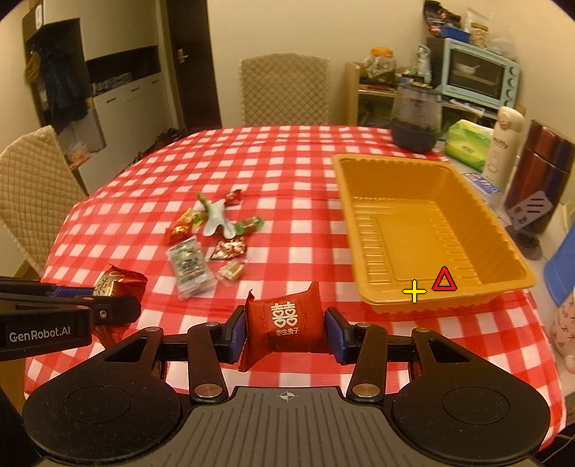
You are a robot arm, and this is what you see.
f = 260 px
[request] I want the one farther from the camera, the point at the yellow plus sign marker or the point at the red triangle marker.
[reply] The point at the red triangle marker.
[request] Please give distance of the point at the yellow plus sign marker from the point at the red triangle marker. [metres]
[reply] 0.124 m.
